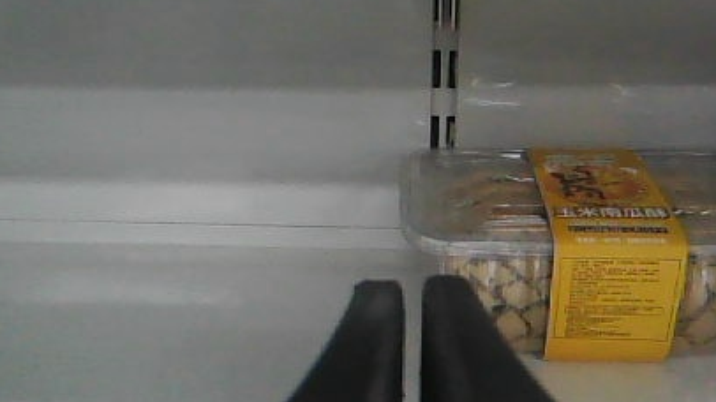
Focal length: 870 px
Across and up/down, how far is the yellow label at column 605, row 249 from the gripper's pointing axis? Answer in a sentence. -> Move the gripper 111 mm to the right and 168 mm down.
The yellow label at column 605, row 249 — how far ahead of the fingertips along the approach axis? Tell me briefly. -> 326 mm in the pointing direction.
